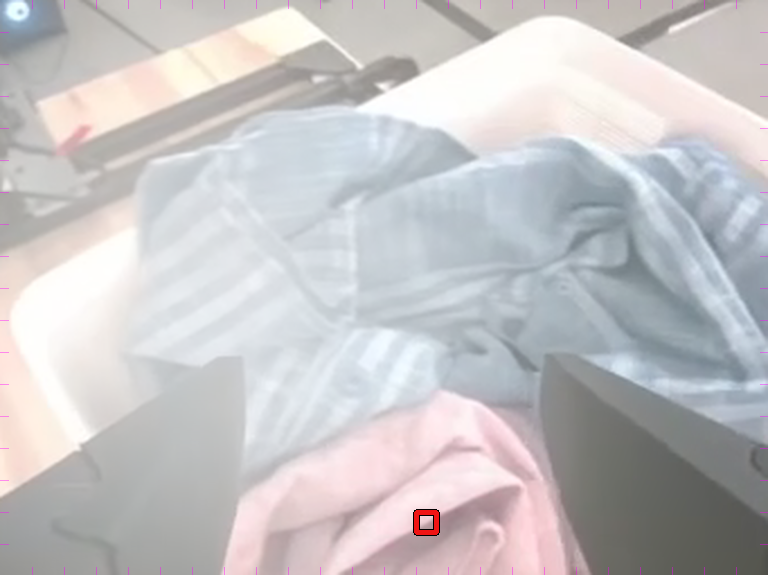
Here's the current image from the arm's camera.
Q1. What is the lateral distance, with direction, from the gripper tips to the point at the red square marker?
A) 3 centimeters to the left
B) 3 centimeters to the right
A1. B)

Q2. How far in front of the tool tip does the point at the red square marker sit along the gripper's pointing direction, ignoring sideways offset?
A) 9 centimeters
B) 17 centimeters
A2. B)

